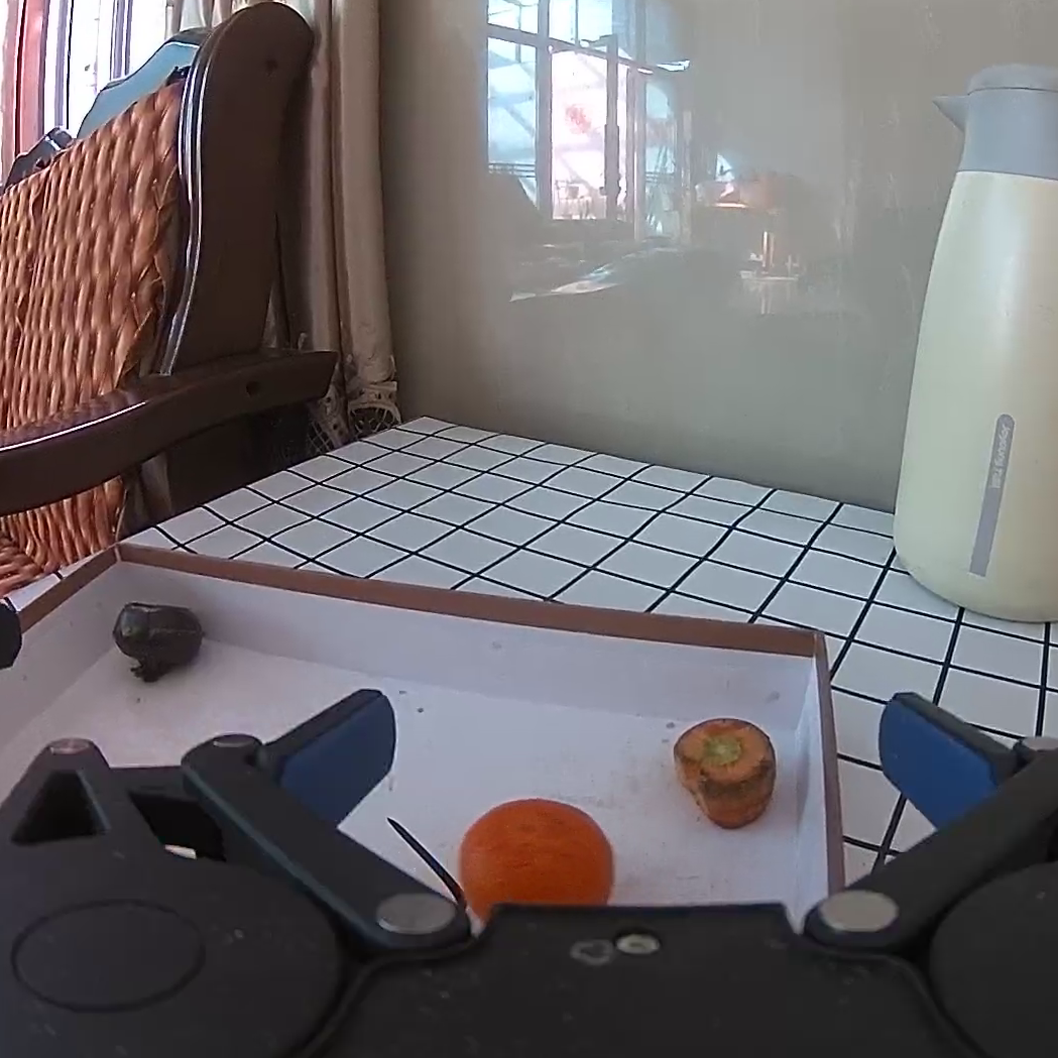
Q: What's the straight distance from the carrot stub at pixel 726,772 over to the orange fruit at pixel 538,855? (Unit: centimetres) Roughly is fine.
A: Close to 7 cm.
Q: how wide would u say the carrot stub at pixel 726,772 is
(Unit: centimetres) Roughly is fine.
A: Approximately 3 cm.
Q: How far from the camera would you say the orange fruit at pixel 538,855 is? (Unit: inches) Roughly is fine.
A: 7 in from the camera.
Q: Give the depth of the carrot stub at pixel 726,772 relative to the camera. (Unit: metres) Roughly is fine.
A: Estimated at 0.23 m.
